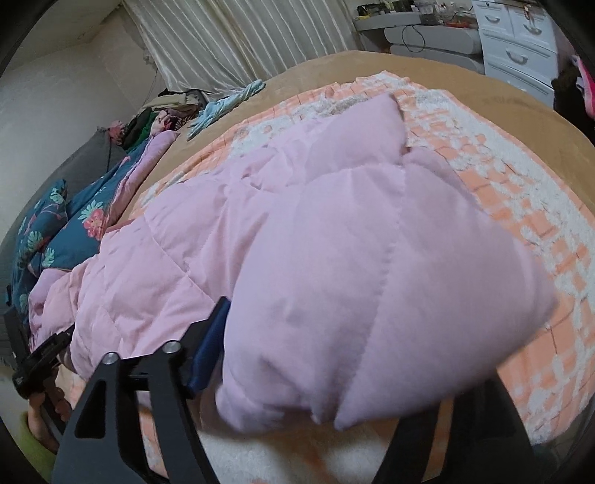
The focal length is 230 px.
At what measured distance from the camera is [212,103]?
3.486 ft

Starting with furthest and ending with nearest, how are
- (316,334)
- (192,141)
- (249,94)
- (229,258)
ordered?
(249,94) > (192,141) > (229,258) > (316,334)

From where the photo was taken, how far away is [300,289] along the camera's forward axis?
67mm

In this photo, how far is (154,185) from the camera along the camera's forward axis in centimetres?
72.0

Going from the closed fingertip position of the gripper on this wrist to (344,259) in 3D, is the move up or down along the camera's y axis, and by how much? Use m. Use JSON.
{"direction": "up", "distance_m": 0.032}

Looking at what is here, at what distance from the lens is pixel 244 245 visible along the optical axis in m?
0.14

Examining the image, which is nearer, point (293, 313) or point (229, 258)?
point (293, 313)

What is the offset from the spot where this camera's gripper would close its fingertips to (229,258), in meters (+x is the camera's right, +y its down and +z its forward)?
(-0.042, -0.028, 0.005)

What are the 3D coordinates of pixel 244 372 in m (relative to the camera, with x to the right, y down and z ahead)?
(-0.017, 0.043, 0.068)

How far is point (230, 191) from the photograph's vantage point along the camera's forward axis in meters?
0.17

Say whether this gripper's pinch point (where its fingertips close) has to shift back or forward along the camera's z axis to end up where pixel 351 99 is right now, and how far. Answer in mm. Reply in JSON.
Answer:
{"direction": "forward", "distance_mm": 270}

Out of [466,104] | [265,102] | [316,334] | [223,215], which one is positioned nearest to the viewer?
[316,334]

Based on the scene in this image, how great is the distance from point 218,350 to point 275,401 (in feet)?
0.10

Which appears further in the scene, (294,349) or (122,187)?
(122,187)

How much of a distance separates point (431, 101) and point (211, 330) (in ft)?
1.51

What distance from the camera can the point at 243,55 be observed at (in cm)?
183.6

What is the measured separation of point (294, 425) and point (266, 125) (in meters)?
0.59

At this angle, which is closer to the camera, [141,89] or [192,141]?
[192,141]

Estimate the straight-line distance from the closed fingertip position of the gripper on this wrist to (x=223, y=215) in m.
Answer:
0.08

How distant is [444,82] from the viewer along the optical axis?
334mm

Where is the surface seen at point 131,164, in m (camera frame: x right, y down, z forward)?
(-0.930, -0.455, 0.986)

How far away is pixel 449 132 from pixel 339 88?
384 mm

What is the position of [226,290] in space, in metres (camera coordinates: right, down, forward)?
(-0.040, 0.026, 0.125)

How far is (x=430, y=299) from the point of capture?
0.161 ft

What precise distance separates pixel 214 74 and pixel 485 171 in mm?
2811

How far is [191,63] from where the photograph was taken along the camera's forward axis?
1775 mm
